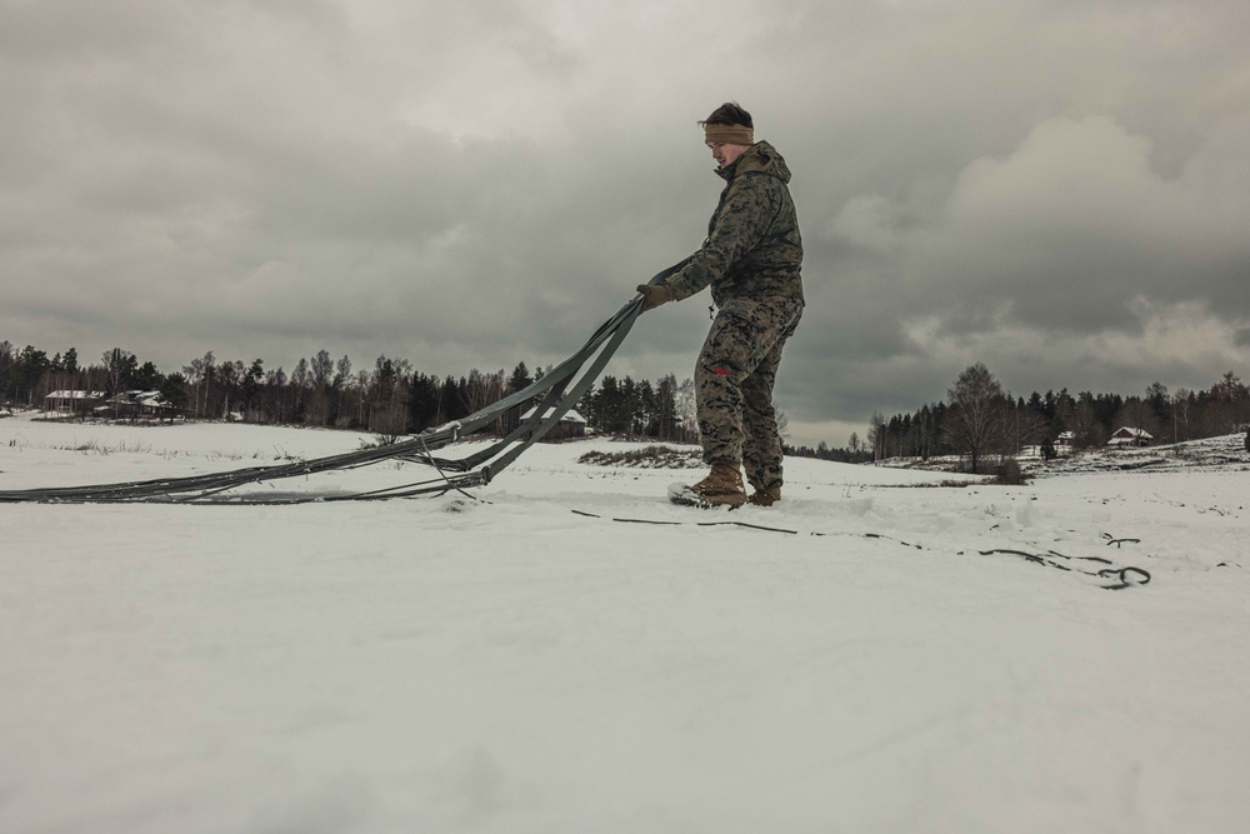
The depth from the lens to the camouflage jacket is 3.00 m.
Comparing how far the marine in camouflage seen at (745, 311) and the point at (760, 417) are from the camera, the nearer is the marine in camouflage seen at (745, 311).
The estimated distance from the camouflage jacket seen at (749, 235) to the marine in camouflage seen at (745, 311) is 0.33 m.
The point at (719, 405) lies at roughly 2.95 m from the camera.
